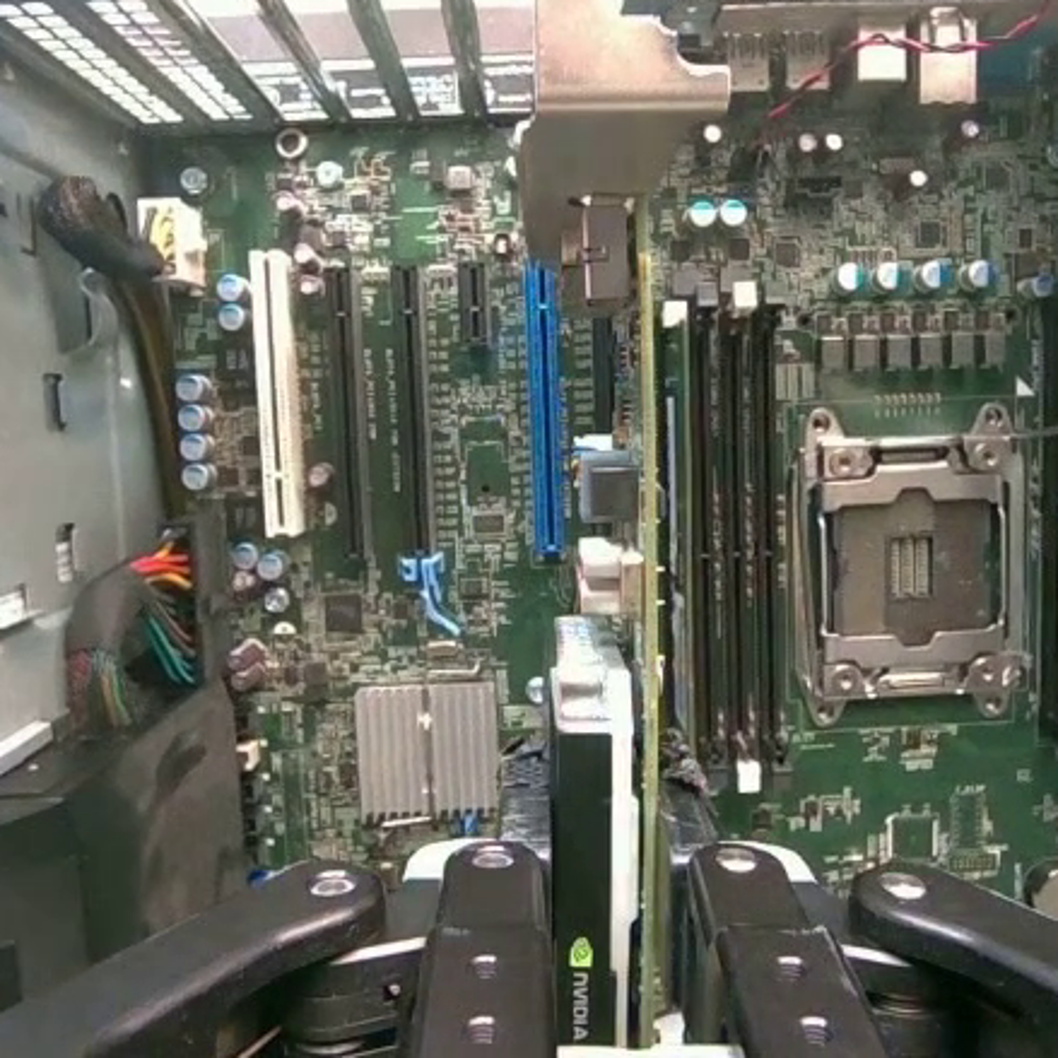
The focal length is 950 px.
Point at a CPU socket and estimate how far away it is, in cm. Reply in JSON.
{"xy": [909, 521], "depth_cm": 30.3}
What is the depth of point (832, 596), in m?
0.30
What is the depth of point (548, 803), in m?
0.13
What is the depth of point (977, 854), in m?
0.32
